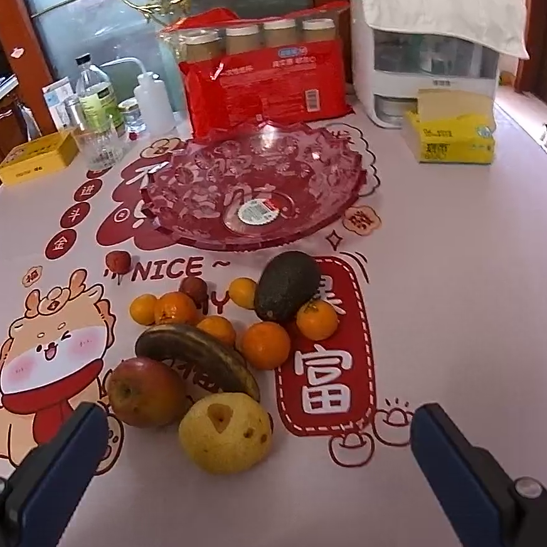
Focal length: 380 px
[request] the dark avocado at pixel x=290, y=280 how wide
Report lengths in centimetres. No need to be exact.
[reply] My estimate is 5 cm.
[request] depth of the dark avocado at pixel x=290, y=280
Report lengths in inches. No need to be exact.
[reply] I'd say 14 in.
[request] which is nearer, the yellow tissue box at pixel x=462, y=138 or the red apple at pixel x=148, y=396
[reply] That's the red apple.
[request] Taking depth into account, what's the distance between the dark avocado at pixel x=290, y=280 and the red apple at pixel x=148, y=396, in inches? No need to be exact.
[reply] I'd say 7 in.
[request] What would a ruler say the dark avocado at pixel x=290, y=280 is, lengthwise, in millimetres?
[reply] I'd say 77 mm.
